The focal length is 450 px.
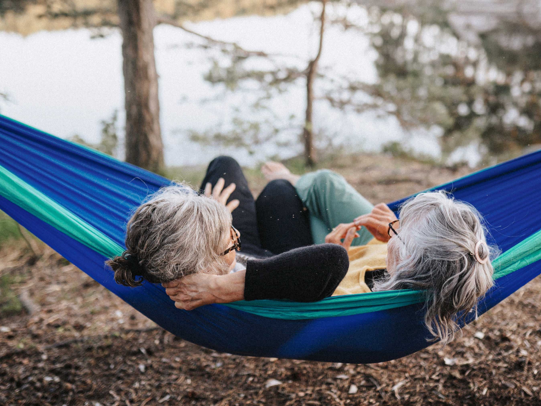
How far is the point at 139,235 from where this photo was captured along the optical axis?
119 cm

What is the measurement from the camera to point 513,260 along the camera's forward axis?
1.21 meters

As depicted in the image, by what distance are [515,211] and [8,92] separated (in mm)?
2294

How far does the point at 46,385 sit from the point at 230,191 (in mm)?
1003

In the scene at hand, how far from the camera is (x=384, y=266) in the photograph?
143cm

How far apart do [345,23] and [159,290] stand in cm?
424

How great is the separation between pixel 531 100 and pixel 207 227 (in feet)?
26.7

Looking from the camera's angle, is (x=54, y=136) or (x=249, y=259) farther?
(x=54, y=136)

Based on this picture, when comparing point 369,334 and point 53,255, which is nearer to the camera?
point 369,334

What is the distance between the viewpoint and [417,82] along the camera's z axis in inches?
212

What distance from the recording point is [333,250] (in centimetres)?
109

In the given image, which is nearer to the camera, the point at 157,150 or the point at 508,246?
the point at 508,246

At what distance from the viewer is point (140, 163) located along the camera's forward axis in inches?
135

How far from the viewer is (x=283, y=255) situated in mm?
1111

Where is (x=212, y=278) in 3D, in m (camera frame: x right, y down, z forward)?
(-0.15, 0.19, 1.17)

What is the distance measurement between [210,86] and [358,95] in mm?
1698

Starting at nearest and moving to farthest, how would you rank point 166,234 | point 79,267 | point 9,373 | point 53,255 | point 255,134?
1. point 166,234
2. point 79,267
3. point 9,373
4. point 53,255
5. point 255,134

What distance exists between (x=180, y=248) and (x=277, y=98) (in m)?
3.93

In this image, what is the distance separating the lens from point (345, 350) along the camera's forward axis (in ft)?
4.12

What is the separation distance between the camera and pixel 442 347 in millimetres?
1753

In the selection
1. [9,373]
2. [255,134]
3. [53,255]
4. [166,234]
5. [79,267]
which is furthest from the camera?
[255,134]

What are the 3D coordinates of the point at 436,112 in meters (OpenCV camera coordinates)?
(1.90, -1.04, 5.09)

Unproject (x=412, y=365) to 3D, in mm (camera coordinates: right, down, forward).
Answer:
(571, 651, 1785)
